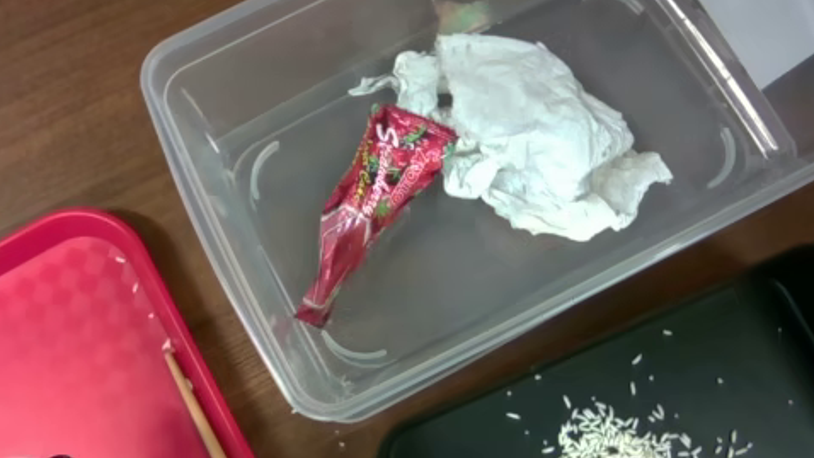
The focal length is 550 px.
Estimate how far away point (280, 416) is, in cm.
31.7
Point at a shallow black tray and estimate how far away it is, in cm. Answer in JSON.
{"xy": [779, 353], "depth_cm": 31.0}
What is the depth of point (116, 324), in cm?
32.7
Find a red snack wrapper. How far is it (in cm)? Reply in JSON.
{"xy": [378, 201], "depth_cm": 31.6}
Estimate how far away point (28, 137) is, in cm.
35.7
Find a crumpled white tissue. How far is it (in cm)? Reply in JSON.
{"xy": [532, 133], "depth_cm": 27.6}
